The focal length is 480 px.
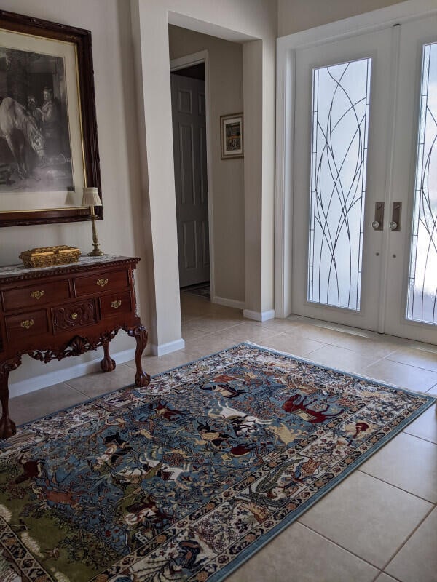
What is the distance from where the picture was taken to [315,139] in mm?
4234

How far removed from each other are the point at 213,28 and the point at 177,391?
2.87m

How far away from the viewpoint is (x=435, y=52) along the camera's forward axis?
3.41m

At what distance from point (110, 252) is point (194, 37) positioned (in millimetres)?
2816

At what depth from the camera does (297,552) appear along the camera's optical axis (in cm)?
179

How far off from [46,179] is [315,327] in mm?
2571

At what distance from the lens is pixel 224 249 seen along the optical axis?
511 cm

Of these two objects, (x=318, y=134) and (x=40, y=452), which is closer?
(x=40, y=452)

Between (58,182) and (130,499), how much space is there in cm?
204

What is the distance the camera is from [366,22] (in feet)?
12.0

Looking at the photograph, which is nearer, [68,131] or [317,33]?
[68,131]

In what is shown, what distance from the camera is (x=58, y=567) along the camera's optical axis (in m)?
1.74

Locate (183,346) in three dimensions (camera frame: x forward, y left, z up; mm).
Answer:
(3955, 286, -460)

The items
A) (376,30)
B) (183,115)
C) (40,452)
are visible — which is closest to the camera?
(40,452)

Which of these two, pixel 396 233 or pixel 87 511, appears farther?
pixel 396 233

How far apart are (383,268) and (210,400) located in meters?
1.93

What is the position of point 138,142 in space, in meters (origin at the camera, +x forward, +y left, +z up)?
(3.52, 0.59, 1.09)

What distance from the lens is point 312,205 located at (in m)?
4.35

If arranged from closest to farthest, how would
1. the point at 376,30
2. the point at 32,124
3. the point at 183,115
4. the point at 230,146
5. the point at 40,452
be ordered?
the point at 40,452 < the point at 32,124 < the point at 376,30 < the point at 230,146 < the point at 183,115

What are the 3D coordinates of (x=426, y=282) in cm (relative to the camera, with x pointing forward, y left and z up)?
(375, -163, 7)

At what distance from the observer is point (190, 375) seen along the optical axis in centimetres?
338

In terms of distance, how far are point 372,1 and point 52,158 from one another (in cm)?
267

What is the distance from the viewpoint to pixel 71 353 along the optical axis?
2.90m
